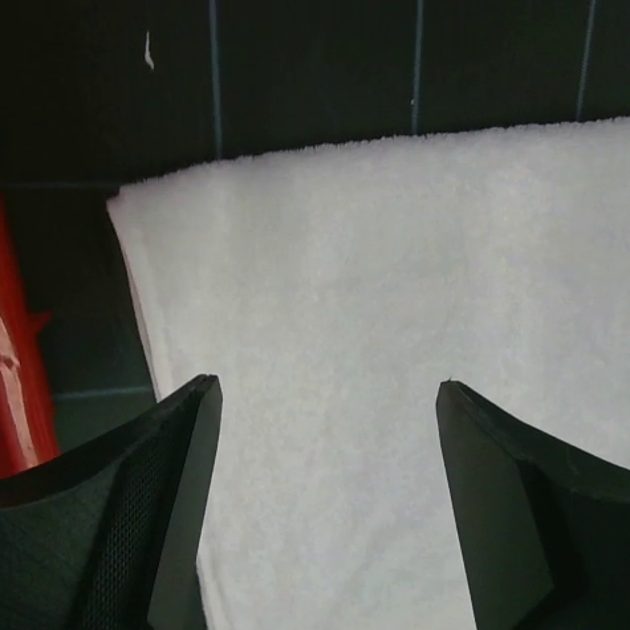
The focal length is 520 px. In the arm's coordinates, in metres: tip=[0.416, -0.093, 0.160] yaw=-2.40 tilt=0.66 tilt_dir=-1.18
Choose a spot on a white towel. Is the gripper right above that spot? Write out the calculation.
White towel: pixel (568, 271)
Going straight down, the gripper lands at: (265, 293)
Error right in the picture ≈ 0.186 m
Error up in the picture ≈ 0.003 m
Picture right, in the arm's axes = (cos(yaw), sin(yaw)) = (cos(-2.40), sin(-2.40)) = (-0.737, -0.675)
Picture up, in the arm's axes = (-sin(yaw), cos(yaw)) = (0.675, -0.737)
Move = error right × picture right + error up × picture up = 0.186 × (-0.737, -0.675) + 0.003 × (0.675, -0.737) = (-0.135, -0.128) m
New position = tip + move = (0.416, -0.093) + (-0.135, -0.128) = (0.281, -0.221) m
Distance to move = √((-0.135)² + (-0.128)²) = 0.186 m
Lined up (within 0.02 m)? 0.186 ≥ 0.02, so no
